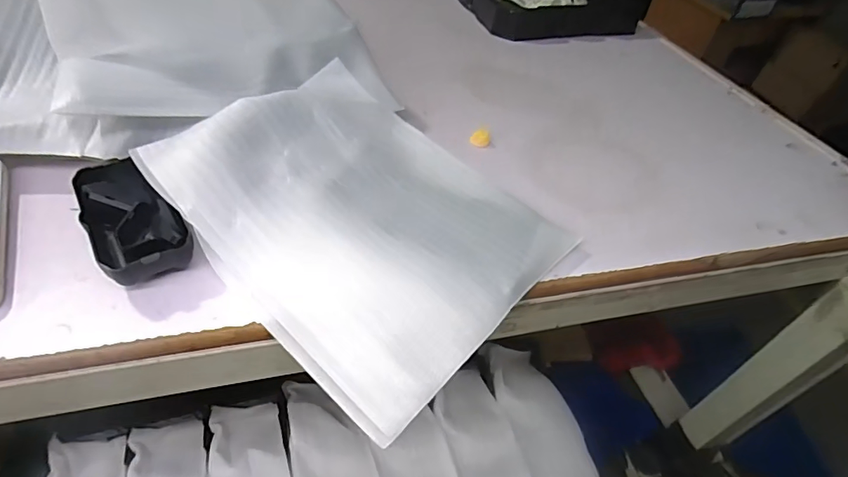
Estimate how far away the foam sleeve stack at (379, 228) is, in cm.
31.7
